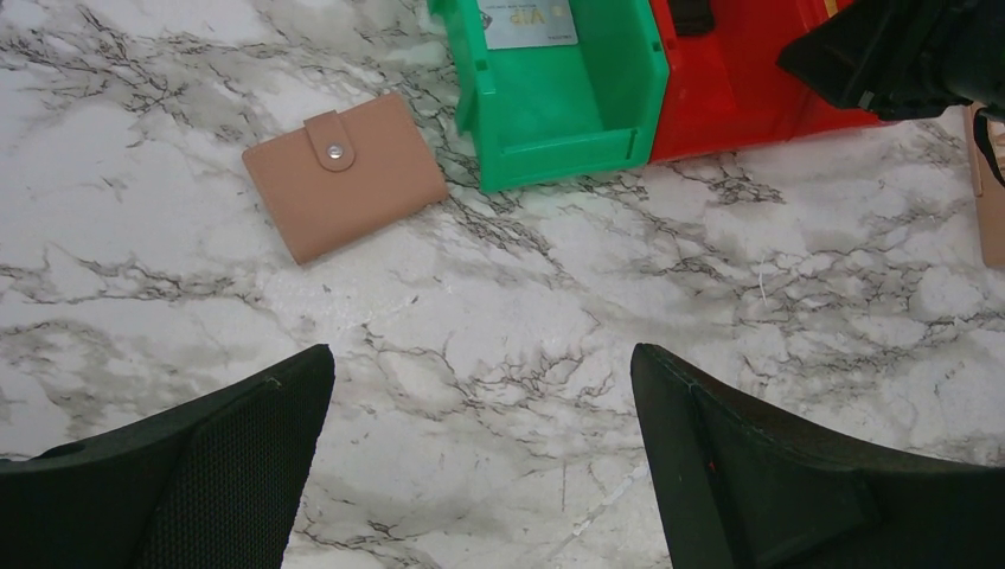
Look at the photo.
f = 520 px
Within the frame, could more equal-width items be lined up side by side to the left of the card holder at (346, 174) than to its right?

No.

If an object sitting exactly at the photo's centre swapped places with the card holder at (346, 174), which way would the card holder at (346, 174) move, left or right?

Right.

